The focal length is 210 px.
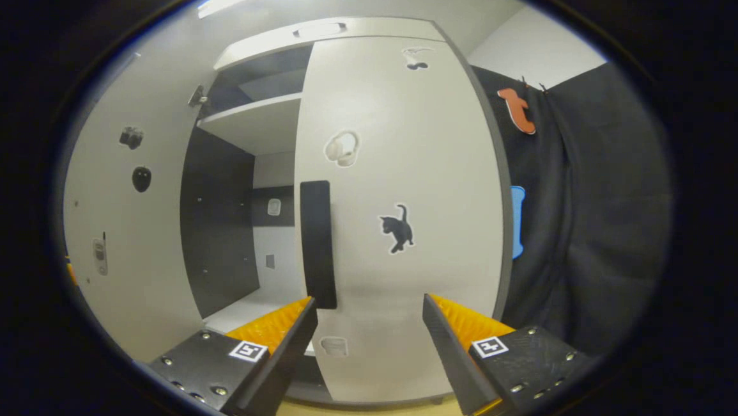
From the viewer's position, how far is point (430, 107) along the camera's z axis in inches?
8.87

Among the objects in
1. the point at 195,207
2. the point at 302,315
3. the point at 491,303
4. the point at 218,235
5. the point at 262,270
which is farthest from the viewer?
the point at 262,270

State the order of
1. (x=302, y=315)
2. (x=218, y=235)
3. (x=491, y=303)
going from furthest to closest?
(x=218, y=235) → (x=491, y=303) → (x=302, y=315)

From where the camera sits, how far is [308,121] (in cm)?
22.8

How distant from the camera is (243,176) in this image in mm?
462

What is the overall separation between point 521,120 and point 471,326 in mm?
884

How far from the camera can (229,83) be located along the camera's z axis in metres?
0.30

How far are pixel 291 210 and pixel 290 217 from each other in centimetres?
2.1

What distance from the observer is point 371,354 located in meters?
0.21

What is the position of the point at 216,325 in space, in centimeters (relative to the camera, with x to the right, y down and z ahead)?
(-27.6, 23.8, 22.9)

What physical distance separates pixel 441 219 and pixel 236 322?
1.305ft

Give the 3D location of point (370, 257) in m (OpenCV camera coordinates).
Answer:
(0.002, 0.061, 0.216)

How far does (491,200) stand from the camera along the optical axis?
216mm

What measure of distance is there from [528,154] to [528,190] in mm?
161

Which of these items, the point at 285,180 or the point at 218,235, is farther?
the point at 285,180

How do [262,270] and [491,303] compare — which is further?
[262,270]

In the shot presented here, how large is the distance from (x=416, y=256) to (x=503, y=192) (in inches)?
5.66

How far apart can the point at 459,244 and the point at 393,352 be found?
18.5cm

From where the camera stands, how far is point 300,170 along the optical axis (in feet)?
0.73

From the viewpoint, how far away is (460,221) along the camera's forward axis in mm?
216

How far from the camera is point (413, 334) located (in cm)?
20.8

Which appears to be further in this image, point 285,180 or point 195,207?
point 285,180

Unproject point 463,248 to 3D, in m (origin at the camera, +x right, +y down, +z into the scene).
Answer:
(0.110, 0.052, 0.214)
